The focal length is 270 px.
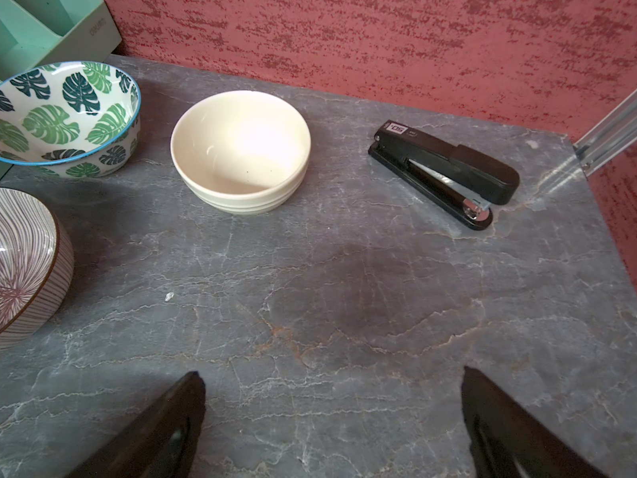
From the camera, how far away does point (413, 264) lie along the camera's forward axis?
0.845 feet

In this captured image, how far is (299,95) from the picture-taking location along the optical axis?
1.150 feet

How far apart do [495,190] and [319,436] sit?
9.47 inches

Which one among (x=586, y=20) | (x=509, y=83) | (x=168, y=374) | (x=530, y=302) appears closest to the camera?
(x=168, y=374)

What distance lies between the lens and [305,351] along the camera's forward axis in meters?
0.22

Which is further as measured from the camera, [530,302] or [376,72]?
[376,72]

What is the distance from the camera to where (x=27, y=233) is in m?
0.20

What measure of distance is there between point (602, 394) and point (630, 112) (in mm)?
333

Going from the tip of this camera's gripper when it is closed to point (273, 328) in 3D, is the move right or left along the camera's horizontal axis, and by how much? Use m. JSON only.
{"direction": "left", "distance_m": 0.040}

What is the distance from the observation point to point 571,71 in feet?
1.03

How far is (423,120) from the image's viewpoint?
34.9 cm

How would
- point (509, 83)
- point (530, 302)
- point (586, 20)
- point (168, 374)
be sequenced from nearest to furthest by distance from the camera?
point (168, 374)
point (530, 302)
point (586, 20)
point (509, 83)

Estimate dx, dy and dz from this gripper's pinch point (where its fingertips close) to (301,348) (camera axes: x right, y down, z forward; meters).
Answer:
(-0.017, 0.033, 0.121)

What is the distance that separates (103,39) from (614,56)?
0.62 metres

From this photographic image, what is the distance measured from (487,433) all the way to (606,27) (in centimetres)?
42.1

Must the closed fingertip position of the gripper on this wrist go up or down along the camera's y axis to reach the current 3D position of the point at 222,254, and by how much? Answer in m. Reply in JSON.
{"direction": "up", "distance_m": 0.036}

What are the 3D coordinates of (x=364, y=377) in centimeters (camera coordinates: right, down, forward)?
(3.6, 10.1, 21.1)

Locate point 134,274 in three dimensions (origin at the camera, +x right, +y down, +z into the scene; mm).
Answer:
(-155, 28, 233)

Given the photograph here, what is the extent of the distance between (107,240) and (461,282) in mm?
327

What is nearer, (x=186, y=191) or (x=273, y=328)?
(x=273, y=328)

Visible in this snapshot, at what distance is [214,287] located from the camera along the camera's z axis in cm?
23.3

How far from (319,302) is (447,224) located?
159 mm

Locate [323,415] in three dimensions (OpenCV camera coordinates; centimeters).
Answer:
(0.4, 12.0, 19.8)

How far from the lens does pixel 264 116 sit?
0.26m

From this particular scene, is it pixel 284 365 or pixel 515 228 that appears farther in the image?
pixel 515 228

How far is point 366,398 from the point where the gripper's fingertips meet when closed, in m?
0.13

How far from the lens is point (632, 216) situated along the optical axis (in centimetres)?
33.2
